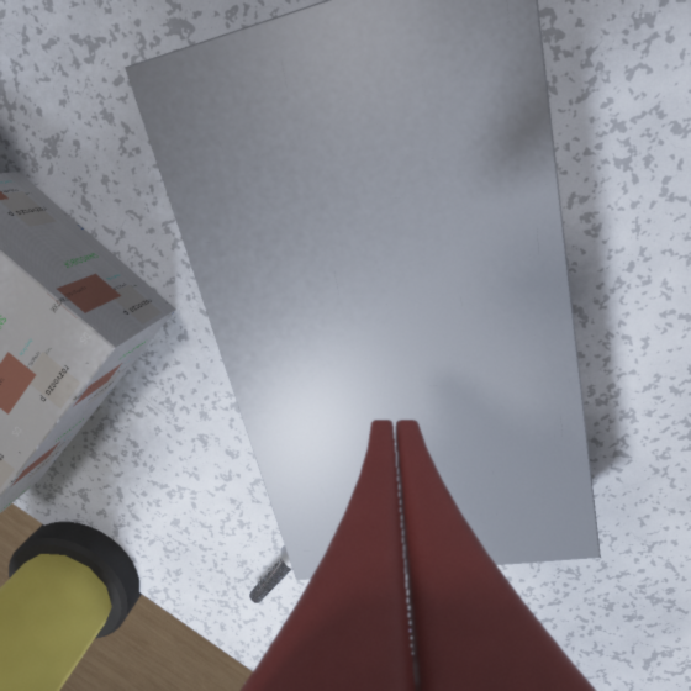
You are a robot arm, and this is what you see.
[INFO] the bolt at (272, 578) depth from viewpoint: 347 millimeters
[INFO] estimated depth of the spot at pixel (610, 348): 274 millimeters
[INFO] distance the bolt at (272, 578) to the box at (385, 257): 233 millimeters
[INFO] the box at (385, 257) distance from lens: 224 millimeters
